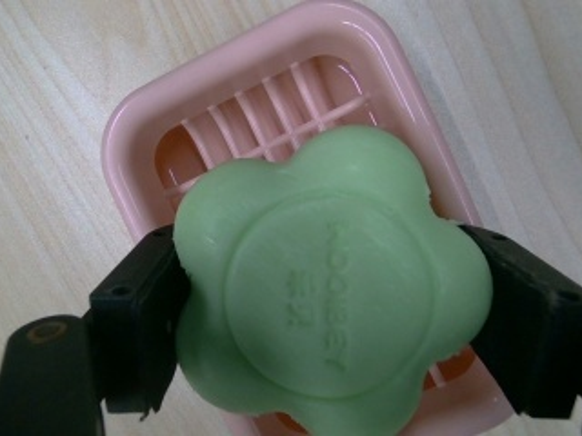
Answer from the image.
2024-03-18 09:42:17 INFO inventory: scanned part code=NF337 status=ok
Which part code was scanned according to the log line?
The part code is NF337.
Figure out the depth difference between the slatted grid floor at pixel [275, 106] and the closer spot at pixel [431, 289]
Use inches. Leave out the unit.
1.7
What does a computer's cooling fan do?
It moves air through the computer to keep its parts from overheating.
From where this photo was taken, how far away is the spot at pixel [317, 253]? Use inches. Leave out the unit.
2.7
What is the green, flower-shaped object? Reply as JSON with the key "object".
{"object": "bar of soap"}
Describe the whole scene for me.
A black gripper is holding a green, flower-shaped bar of soap over a pink soap dish with a slatted grid inside. The dish sits on a pale surface with a wood-grain look.
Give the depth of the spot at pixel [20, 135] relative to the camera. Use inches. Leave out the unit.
5.6
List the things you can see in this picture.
A green bar of soap, a pink soap dish, black gripper jaws and a light wood-grain surface.
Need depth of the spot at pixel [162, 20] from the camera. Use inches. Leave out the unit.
5.2
